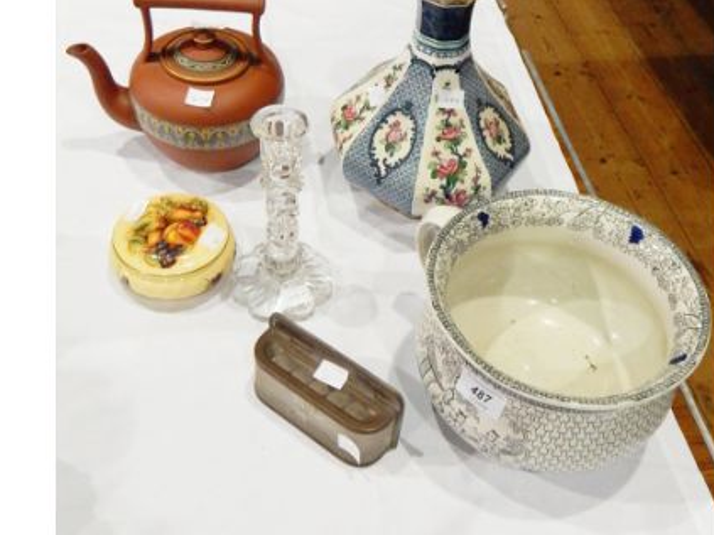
[request] Estimate the physical length of the teapot lid near (205, 56) from the picture. Answer in feet.
[reply] 0.3 ft.
[request] Longest visible extent of the glass candlestick near (282, 247)?
[A] 0.2 ft
[B] 0.6 ft
[C] 0.4 ft
[D] 0.1 ft
[reply] [B]
[request] Could you estimate how far the terracotta teapot near (193, 83) is from the camera?
[A] 2.0 ft
[B] 4.2 ft
[C] 0.5 ft
[D] 1.0 ft
[reply] [B]
[request] Estimate how far from the lens the teapot handle near (200, 4) is.
[A] 4.2 ft
[B] 2.2 ft
[reply] [A]
